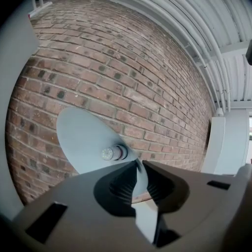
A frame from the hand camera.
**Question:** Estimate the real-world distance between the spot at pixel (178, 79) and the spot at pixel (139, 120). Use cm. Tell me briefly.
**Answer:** approx 54 cm

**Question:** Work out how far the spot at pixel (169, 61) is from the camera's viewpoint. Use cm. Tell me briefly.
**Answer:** It's about 44 cm away.

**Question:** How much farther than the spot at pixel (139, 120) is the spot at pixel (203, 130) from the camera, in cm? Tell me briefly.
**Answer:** 41 cm more distance.

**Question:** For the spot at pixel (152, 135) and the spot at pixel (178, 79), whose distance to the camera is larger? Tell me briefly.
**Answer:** It's the spot at pixel (178, 79).

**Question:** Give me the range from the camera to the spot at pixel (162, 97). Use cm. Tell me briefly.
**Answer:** The camera is 43 cm from the spot at pixel (162, 97).

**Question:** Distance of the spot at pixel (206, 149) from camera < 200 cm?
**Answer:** yes

